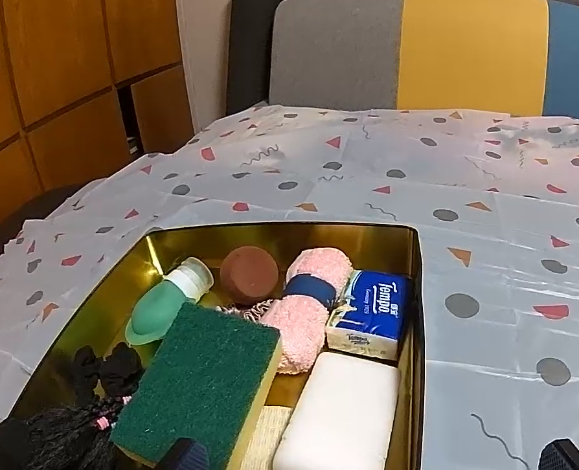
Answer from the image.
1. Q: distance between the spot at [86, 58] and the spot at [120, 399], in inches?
The Euclidean distance from the spot at [86, 58] to the spot at [120, 399] measures 46.5 inches.
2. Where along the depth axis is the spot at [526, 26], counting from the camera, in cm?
Relative to the camera, the spot at [526, 26] sits at a depth of 79.3 centimeters.
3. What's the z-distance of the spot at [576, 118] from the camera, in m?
The depth of the spot at [576, 118] is 0.801 meters.
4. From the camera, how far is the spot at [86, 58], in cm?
The spot at [86, 58] has a depth from the camera of 104.3 centimeters.
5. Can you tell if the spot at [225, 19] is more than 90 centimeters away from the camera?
yes
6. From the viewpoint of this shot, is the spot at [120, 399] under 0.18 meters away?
no
